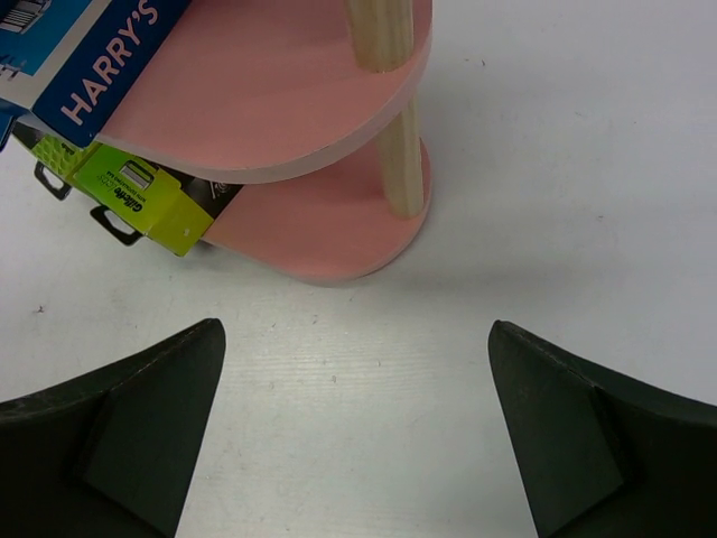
What's the distance from my viewpoint to point <567, 124>?
A) 72 millimetres B) 224 millimetres C) 394 millimetres D) 127 millimetres
C) 394 millimetres
Which one is closer up, point <294, 104> or point <66, 313>?
A) point <294, 104> B) point <66, 313>
A) point <294, 104>
Please tell me whether point <359, 398> or point <28, 492> is farther from the camera.
A) point <359, 398> B) point <28, 492>
A) point <359, 398>
Depth check: which is nearer the camera, point <137, 130> or point <463, 231>?
A) point <137, 130> B) point <463, 231>
A) point <137, 130>
